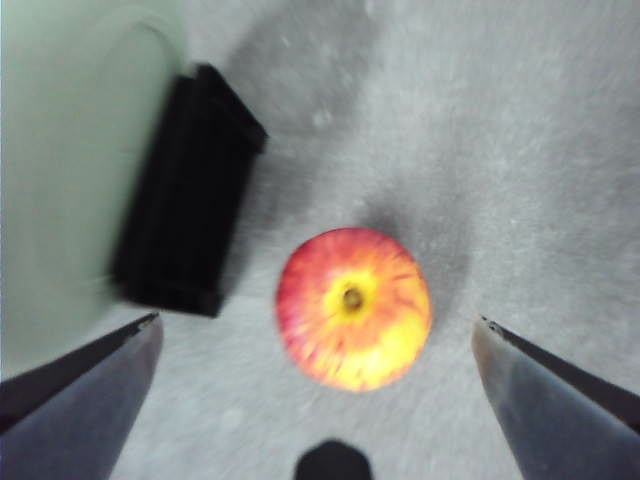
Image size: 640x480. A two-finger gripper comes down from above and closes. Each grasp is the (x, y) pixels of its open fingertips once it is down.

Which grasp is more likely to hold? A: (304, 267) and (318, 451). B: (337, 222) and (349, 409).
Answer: B

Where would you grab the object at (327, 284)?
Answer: [[314, 395], [401, 225]]

